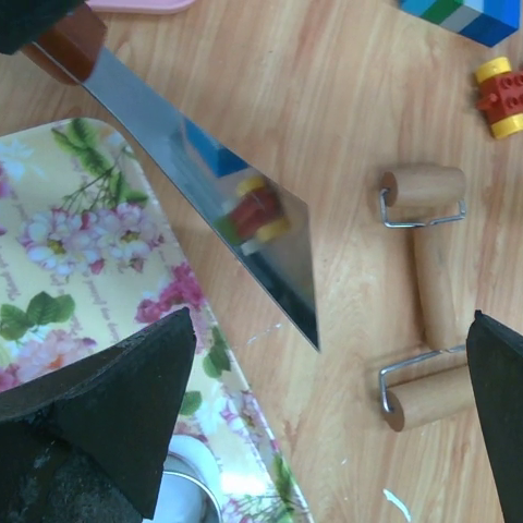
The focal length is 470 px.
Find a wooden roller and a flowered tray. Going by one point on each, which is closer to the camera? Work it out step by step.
Wooden roller: pixel (429, 398), depth ≈ 32.2 cm
Flowered tray: pixel (25, 264), depth ≈ 24.8 cm
Depths: 24.8 < 32.2
Closer to the camera: flowered tray
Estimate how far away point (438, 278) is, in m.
0.34
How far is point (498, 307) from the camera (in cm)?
39.1
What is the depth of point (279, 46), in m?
0.32
